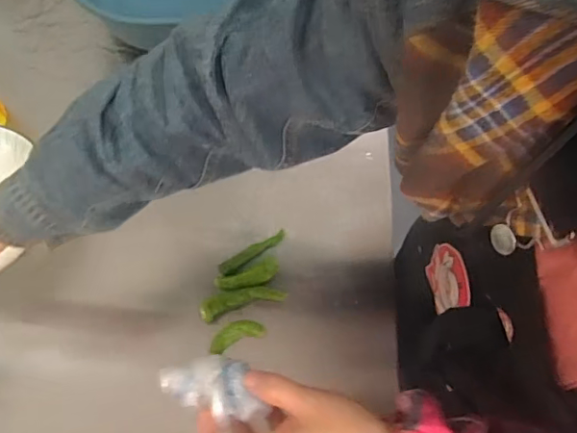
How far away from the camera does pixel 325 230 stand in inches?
38.73

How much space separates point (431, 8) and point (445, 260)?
0.32 meters

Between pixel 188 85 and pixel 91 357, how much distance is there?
59.5 centimetres

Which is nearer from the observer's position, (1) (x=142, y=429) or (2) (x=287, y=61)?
(2) (x=287, y=61)

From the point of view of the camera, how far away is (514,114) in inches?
8.27

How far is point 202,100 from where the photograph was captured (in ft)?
1.22

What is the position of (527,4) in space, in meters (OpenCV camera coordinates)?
(0.080, -0.071, 0.182)

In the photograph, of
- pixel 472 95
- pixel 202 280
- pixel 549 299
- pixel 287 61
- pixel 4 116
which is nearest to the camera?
pixel 472 95

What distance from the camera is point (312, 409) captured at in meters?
0.35

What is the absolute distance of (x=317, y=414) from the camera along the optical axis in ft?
1.14

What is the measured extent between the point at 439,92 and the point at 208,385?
0.25 metres

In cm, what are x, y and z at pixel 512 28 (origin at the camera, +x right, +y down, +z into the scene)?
(7.7, -6.5, 18.8)

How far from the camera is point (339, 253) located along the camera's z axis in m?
0.99

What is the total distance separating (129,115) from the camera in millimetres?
392

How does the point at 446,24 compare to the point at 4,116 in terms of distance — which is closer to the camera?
the point at 446,24

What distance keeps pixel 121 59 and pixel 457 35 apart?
66.0cm

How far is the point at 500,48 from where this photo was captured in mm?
192

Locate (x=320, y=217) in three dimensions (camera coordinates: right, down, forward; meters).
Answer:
(0.058, 0.003, 0.977)

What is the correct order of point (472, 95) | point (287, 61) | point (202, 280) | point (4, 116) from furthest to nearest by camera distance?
1. point (202, 280)
2. point (4, 116)
3. point (287, 61)
4. point (472, 95)

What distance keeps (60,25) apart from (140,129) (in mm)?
518

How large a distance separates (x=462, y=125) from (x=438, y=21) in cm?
4.2

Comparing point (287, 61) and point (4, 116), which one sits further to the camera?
point (4, 116)

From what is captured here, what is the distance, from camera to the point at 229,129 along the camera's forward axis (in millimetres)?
361
